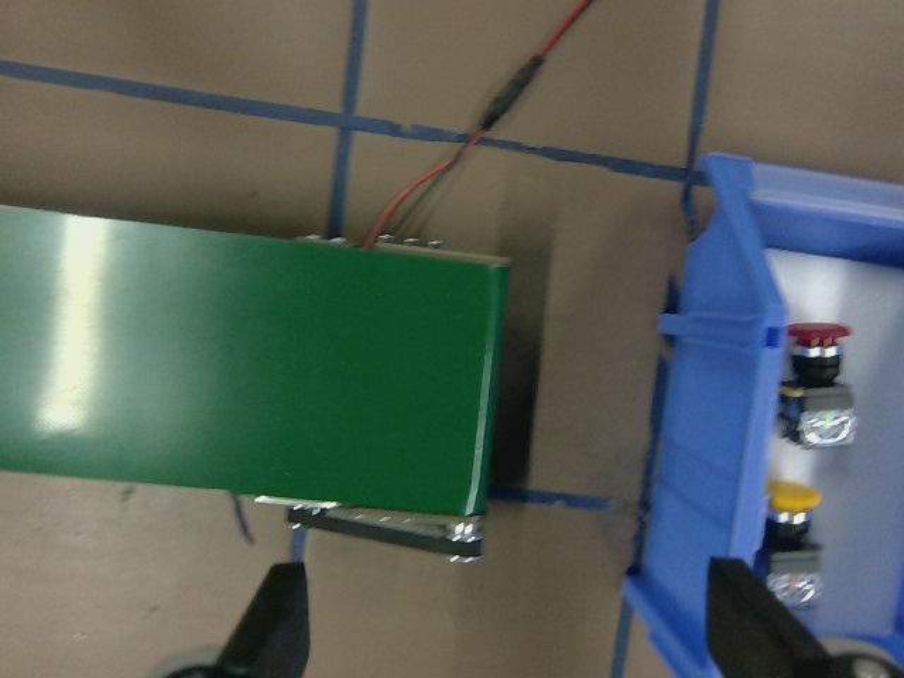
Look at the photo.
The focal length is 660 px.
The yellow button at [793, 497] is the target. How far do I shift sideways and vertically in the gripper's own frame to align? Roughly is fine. 203 mm right, 72 mm down.
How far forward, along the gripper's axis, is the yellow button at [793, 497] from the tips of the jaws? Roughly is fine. 253 mm.
